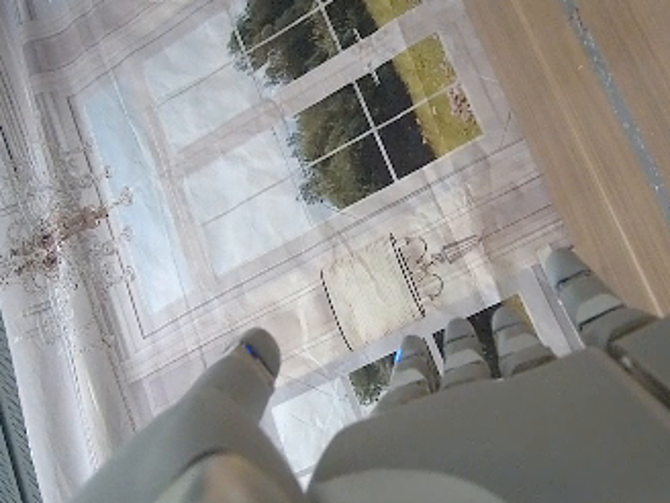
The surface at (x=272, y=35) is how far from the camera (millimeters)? 661 millimeters
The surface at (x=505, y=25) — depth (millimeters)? 461 millimeters
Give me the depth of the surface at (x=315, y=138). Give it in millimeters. 619 millimeters
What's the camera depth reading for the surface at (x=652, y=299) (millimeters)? 346 millimeters
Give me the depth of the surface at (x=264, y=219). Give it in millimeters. 623 millimeters
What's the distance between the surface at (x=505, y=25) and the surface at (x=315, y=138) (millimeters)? 263 millimeters
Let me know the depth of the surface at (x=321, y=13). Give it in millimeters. 643 millimeters
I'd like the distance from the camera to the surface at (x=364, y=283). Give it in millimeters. 570 millimeters
